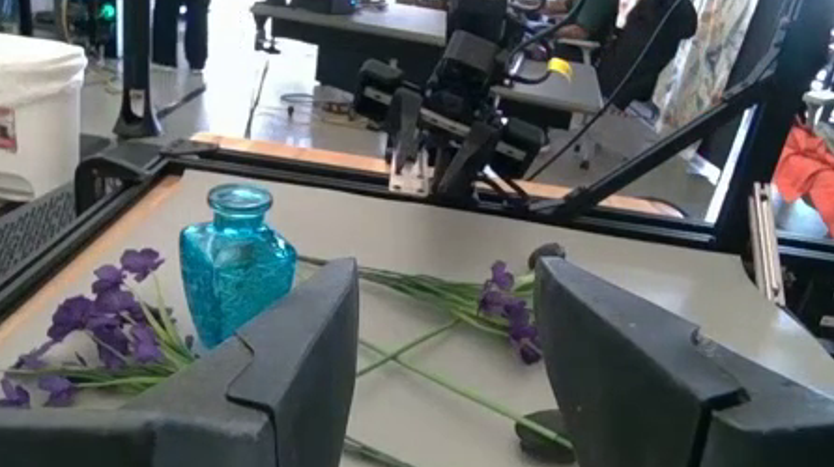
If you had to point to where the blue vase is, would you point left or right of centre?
left
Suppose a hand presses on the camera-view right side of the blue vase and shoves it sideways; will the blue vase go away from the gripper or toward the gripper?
away from the gripper
